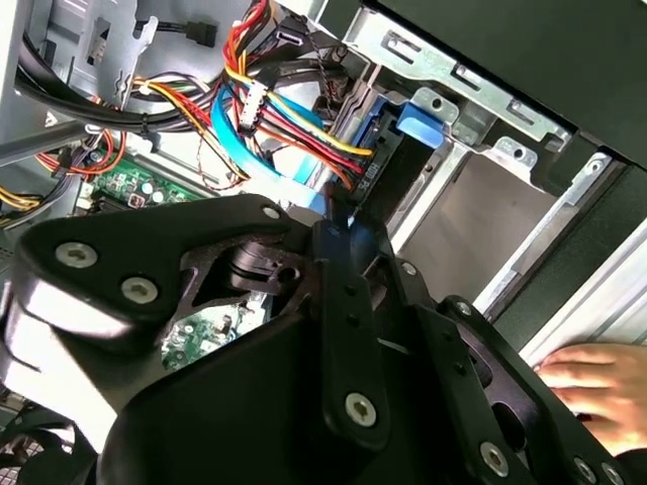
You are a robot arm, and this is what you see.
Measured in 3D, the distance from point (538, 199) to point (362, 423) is 6.1 inches.
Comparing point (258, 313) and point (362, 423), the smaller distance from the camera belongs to point (362, 423).
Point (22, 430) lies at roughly 12.7 inches from the camera.
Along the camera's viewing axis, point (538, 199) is 7.1 inches out.
